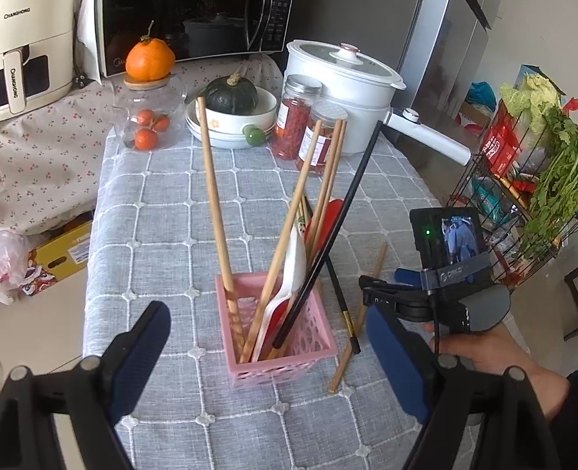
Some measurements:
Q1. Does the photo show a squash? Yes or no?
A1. Yes

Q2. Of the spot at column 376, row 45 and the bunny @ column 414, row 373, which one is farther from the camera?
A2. The camera can't see the bunny from here.

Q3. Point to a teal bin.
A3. I can't answer that: there isn't a teal bin in the photo.

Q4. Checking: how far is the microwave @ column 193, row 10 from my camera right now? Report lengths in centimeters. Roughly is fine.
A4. 39 cm

